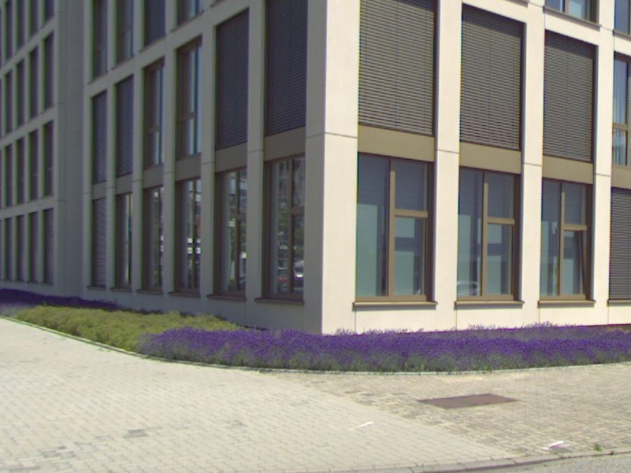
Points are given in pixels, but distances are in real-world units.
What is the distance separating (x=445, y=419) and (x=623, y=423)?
6.81 ft

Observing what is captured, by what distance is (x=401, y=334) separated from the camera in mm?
15537

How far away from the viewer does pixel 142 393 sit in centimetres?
1032

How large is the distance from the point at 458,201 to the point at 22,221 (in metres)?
26.3

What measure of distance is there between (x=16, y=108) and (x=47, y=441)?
118 feet

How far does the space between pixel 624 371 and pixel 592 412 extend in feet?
13.4

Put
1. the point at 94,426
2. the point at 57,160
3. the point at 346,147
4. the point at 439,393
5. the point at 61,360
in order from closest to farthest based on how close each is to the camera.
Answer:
the point at 94,426 → the point at 439,393 → the point at 61,360 → the point at 346,147 → the point at 57,160

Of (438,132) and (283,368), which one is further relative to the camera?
(438,132)

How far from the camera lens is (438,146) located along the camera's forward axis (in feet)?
56.0

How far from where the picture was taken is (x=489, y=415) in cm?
881

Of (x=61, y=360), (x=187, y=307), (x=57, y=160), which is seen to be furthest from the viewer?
(x=57, y=160)

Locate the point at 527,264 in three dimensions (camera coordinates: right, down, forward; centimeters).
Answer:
(512, 64, 1836)

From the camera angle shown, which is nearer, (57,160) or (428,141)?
(428,141)

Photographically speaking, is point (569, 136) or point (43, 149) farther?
point (43, 149)

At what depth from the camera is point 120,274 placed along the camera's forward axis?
27481 mm

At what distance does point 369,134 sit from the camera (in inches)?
640

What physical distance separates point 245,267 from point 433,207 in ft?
15.0

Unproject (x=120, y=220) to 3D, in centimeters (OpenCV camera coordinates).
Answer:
(-631, -45, 2755)

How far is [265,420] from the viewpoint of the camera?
8.67 metres

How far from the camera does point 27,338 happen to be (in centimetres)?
1732

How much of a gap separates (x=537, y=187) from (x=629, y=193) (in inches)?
152

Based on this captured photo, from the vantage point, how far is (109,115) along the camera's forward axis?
90.6ft

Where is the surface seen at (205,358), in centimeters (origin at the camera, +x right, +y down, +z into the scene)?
(-171, 188, 1275)
